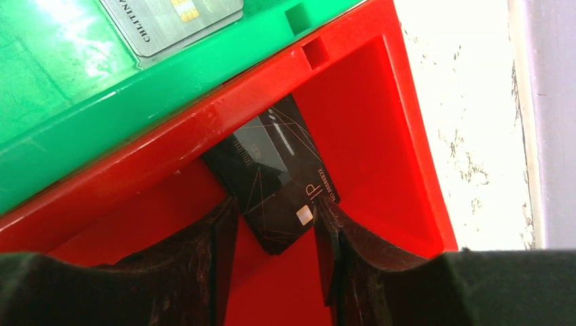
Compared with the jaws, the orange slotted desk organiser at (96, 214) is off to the left.
